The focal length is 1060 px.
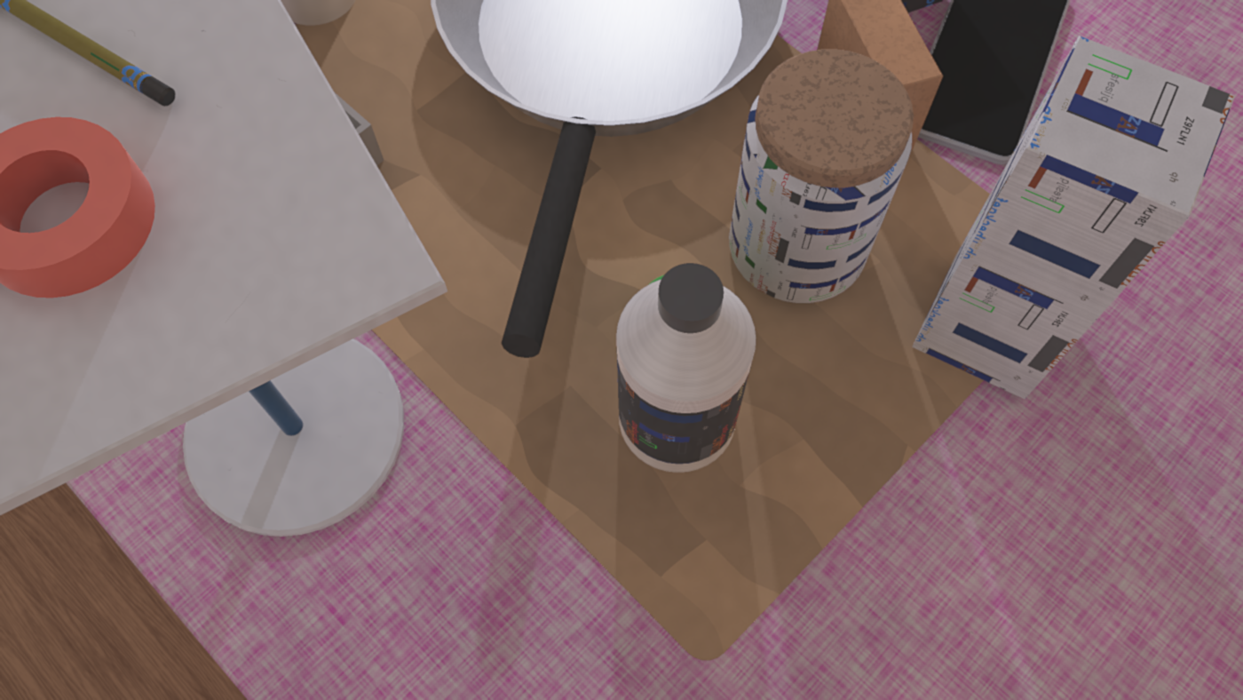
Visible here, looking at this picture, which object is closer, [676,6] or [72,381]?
[72,381]

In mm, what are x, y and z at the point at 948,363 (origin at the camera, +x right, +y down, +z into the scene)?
(197, 8, 637)

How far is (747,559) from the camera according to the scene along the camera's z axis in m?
0.590

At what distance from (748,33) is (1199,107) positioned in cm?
33.3

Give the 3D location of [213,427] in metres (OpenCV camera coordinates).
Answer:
(-0.239, 0.045, 0.619)

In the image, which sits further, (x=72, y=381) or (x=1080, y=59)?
(x=1080, y=59)

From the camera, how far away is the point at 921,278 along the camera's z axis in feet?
2.175

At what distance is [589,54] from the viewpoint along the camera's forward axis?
734 millimetres

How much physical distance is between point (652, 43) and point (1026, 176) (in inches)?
13.38

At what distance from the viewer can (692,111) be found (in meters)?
0.686

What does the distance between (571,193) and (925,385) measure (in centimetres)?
24.1

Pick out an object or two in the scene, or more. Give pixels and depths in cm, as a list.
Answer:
- box (1074, 214): 47.6 cm
- bottle (683, 368): 50.2 cm

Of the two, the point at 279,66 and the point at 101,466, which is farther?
the point at 101,466

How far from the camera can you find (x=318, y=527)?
595 mm

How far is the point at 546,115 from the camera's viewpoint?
26.09 inches

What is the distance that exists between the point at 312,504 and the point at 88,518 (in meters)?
1.065

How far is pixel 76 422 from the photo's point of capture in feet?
1.085

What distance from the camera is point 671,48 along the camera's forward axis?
73.6cm
